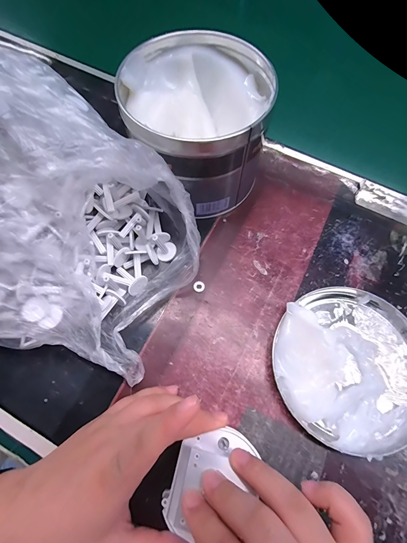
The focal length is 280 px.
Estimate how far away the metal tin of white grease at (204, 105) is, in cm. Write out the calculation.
Opposite edges: (197, 29), (197, 219)
Physical span ≈ 18.3 cm
Span in pixels = 219 − 29 = 190 px
Distance from the camera = focal length × physical span ÷ span in pixels = 280 × 18.3 ÷ 190 = 27.0 cm
